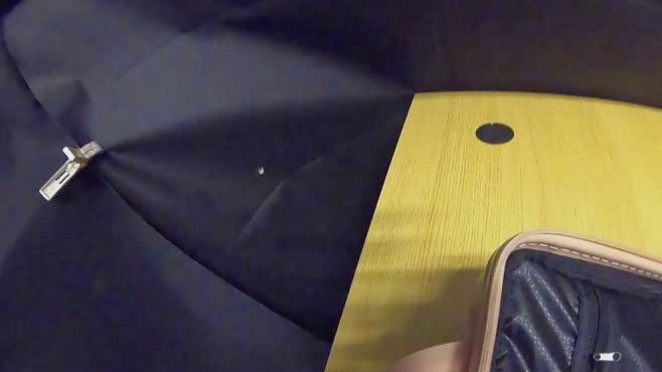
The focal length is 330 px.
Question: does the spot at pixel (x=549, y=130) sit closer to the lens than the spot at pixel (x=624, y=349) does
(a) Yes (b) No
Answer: b

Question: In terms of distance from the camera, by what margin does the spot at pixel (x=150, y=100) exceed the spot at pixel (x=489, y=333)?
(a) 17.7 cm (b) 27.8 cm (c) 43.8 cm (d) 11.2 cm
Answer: b

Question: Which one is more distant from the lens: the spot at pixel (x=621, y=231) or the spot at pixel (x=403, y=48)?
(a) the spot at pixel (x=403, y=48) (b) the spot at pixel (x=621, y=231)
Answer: a

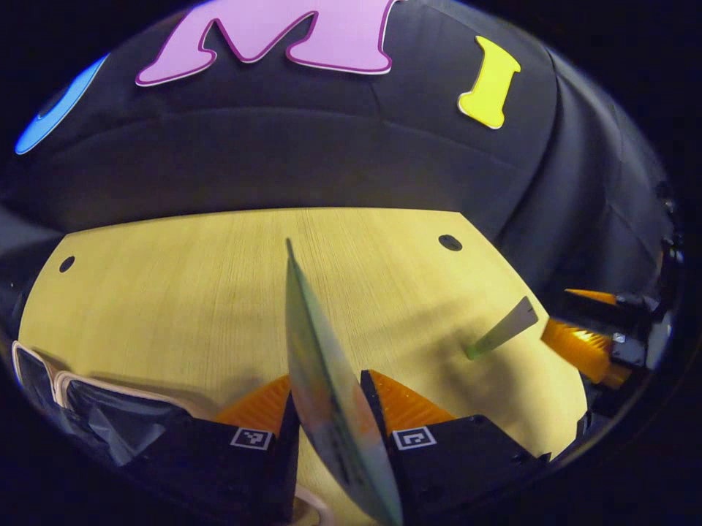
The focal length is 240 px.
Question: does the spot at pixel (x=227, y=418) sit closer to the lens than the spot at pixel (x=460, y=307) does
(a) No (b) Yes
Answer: b

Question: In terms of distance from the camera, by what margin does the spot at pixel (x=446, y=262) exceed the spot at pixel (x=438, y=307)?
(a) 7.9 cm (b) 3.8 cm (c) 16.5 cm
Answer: a

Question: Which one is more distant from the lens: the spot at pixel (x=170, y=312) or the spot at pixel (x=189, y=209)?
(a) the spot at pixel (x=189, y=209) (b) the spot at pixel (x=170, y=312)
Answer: a

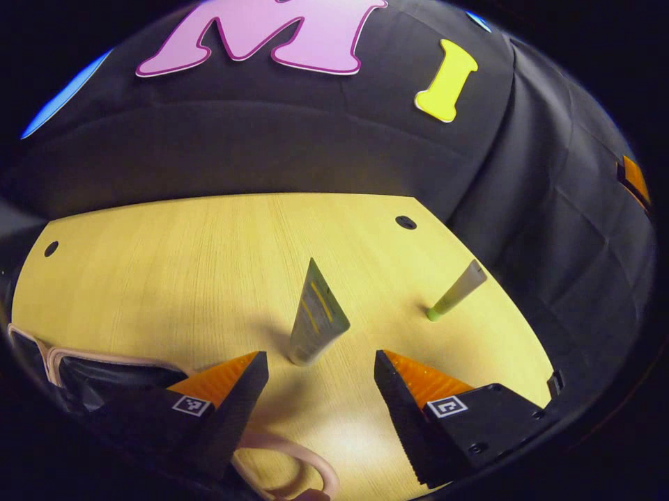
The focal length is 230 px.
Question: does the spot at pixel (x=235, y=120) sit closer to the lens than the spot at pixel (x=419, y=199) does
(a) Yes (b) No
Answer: a

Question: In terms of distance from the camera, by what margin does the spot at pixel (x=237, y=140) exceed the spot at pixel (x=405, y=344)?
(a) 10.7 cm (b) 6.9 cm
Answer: b

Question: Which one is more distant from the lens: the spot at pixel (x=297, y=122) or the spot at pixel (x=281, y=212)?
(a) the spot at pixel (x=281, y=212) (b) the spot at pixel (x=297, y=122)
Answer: a

